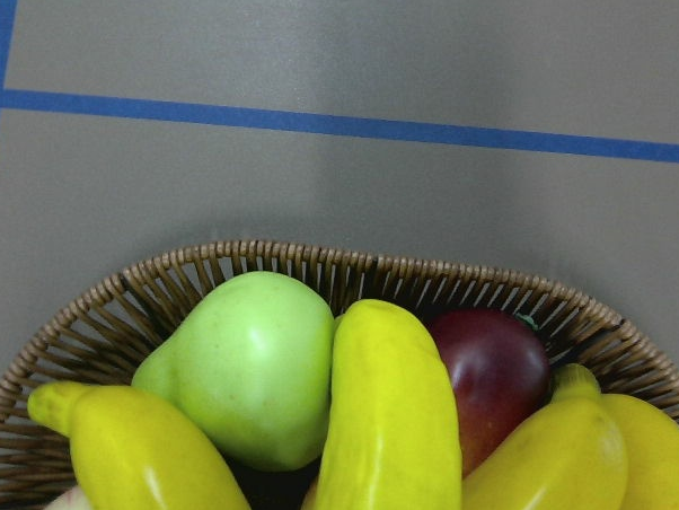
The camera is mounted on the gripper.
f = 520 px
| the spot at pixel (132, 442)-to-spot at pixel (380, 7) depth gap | 12.4 cm |
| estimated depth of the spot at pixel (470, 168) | 26.8 cm |
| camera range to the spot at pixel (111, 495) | 14.7 cm |
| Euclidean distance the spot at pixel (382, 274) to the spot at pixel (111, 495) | 12.4 cm |
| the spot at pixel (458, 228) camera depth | 26.4 cm |
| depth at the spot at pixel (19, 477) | 20.8 cm |
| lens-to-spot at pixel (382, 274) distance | 21.7 cm |
